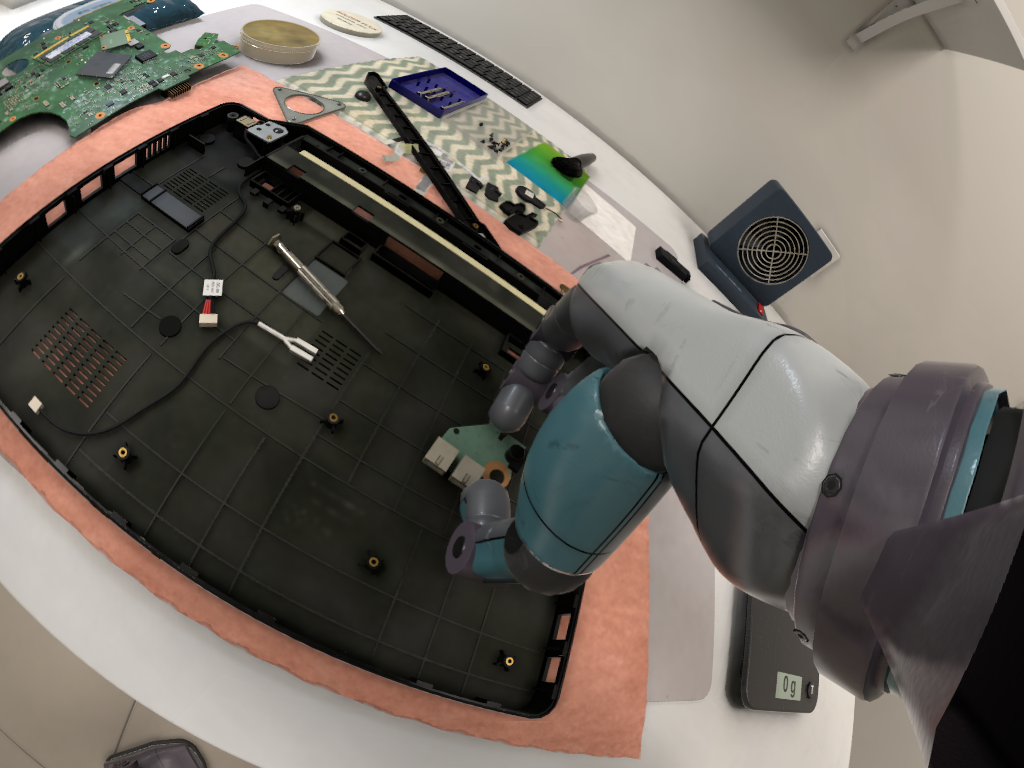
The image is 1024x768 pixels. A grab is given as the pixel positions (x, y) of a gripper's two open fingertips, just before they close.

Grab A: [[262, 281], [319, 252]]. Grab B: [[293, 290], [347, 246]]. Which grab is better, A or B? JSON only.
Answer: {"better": "A", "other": "blocked"}

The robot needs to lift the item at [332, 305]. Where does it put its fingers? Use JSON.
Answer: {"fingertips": [[291, 290], [321, 274]]}

